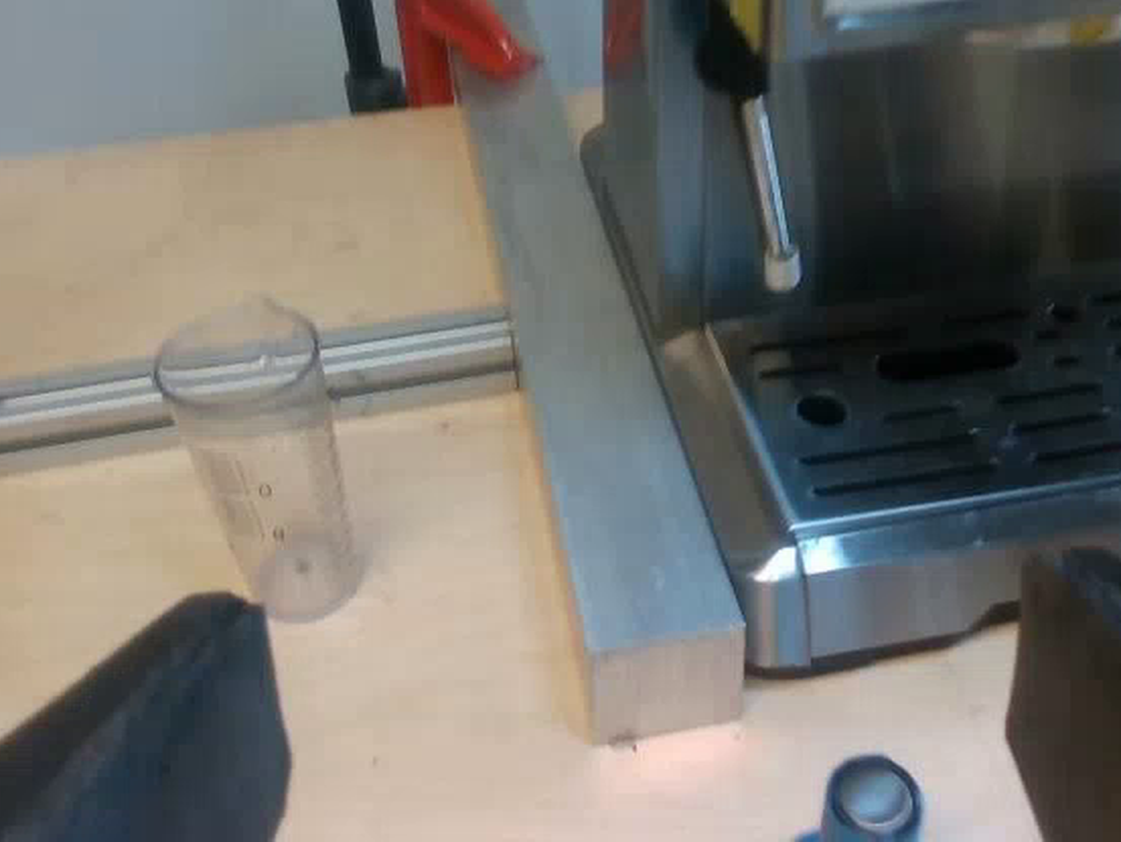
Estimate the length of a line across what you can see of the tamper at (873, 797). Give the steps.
Real span ≈ 2.4 cm
Opposite edges: (824, 797), (921, 797)
Span in pixels = 921 - 824 = 97 px
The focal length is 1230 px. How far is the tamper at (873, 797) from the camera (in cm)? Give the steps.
Depth = focal length × real span / span in pixels = 1230 × 2.4 / 97 = 30.4 cm
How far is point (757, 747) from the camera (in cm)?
40.3
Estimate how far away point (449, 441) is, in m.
0.525
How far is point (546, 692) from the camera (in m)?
0.423
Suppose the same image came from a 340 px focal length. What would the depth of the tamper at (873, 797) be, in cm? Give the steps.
Depth = focal length × real span / span in pixels = 340 × 2.4 / 97 = 8.4 cm
